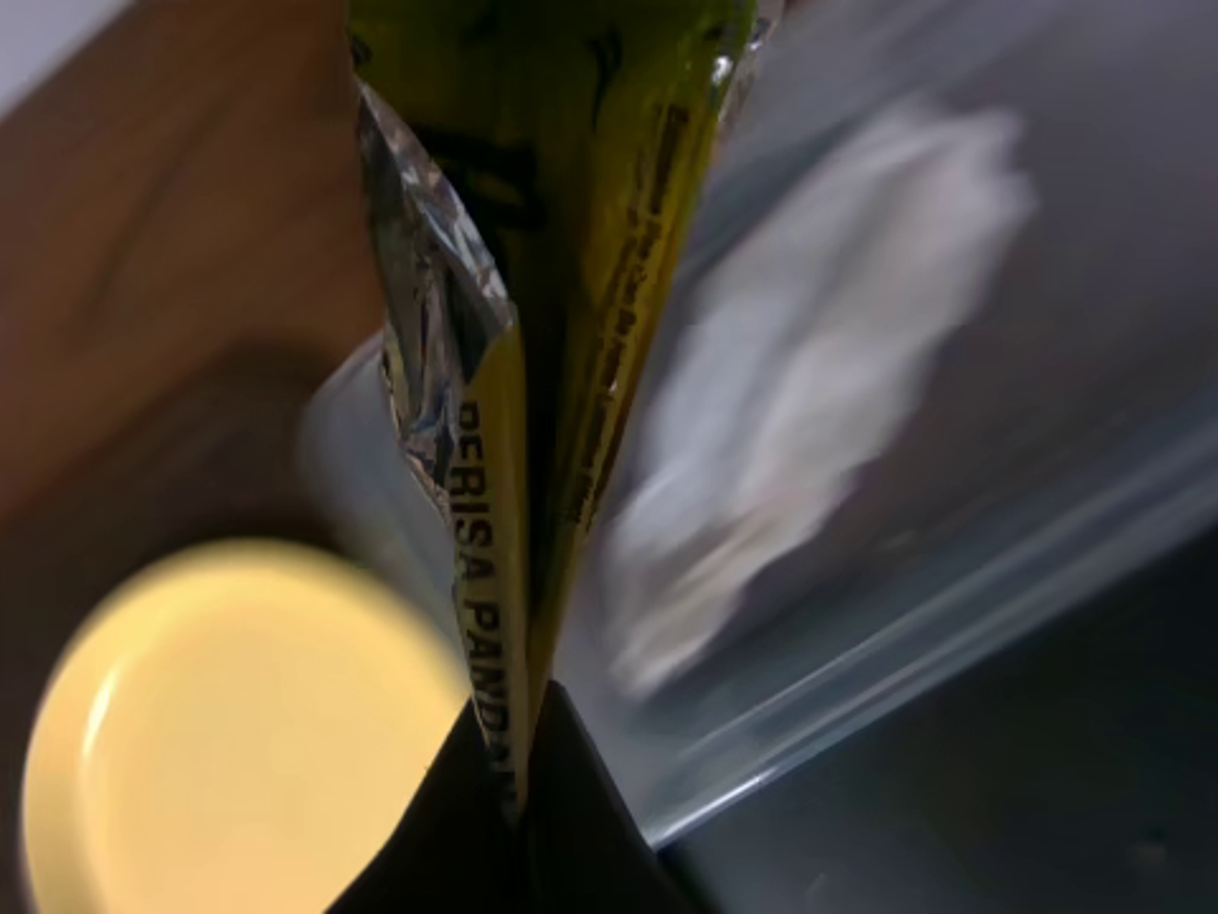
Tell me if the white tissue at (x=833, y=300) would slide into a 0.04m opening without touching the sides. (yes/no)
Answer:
no
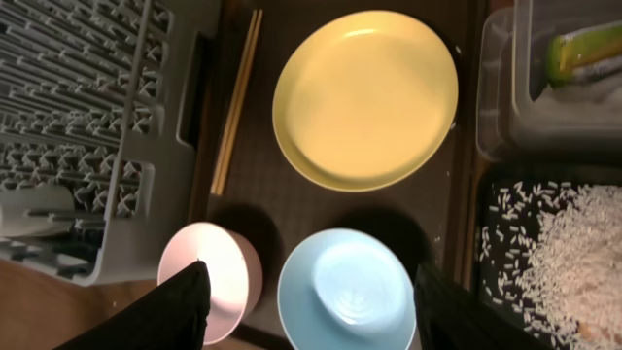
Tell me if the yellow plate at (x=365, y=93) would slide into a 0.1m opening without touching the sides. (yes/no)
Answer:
no
